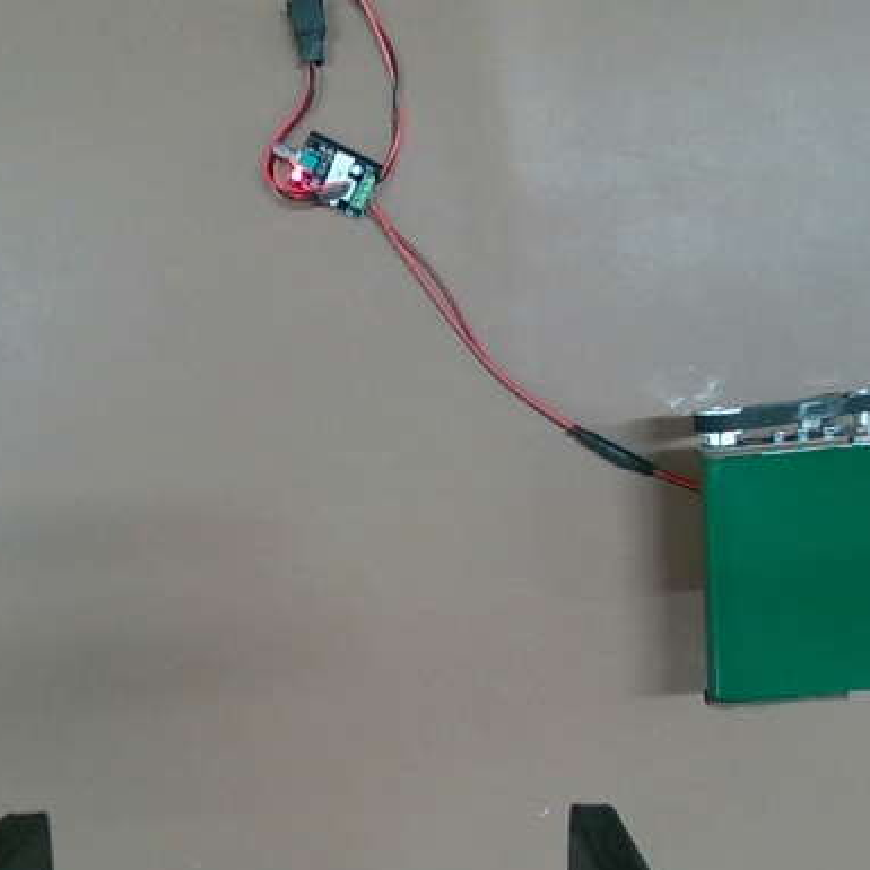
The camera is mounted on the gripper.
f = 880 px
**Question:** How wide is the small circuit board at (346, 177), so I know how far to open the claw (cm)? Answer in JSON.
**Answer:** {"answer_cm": 4.9}

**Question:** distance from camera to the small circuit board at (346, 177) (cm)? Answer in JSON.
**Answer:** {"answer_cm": 52.7}

